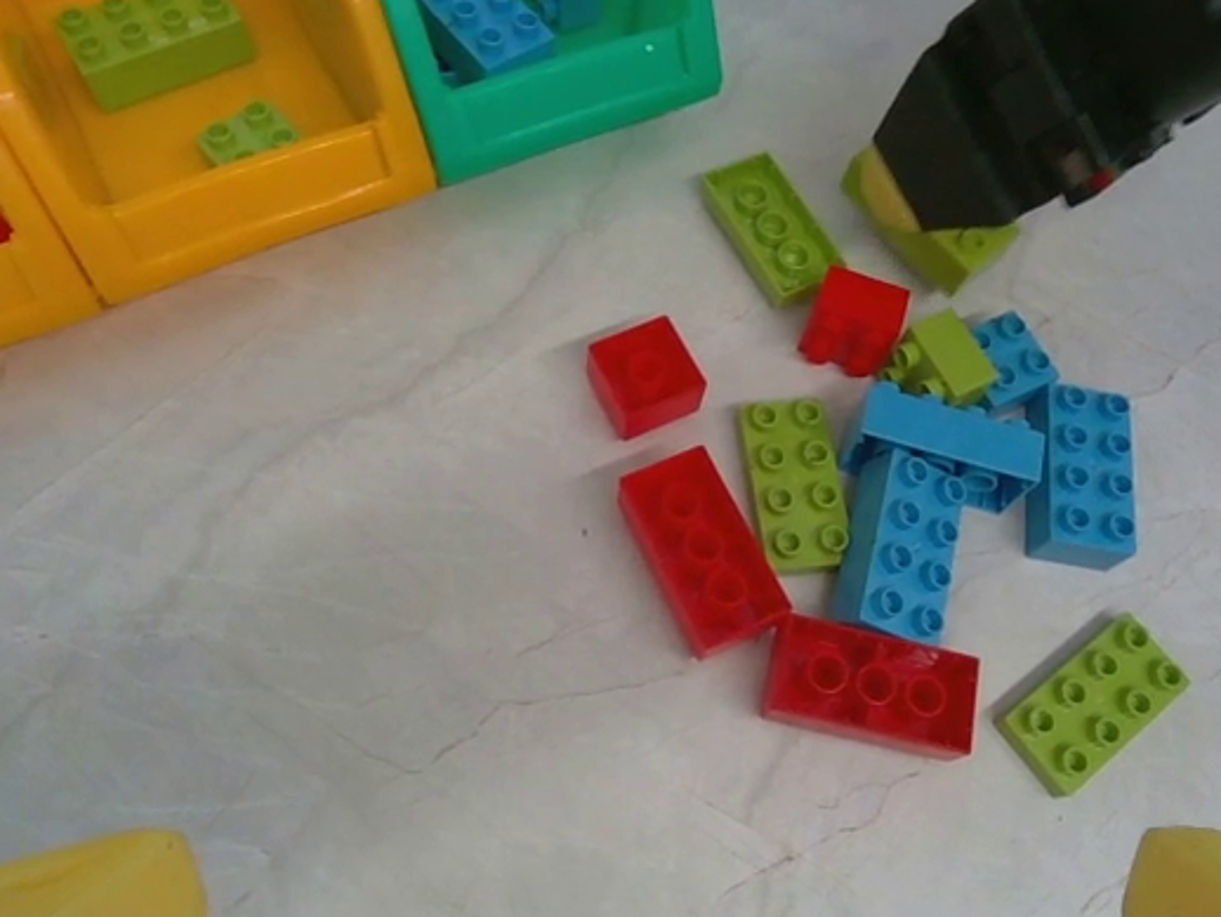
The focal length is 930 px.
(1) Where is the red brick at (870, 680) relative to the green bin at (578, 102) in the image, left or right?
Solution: right
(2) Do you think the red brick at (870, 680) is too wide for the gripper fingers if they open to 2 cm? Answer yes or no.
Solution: yes
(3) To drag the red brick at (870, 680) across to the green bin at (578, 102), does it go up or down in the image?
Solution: up
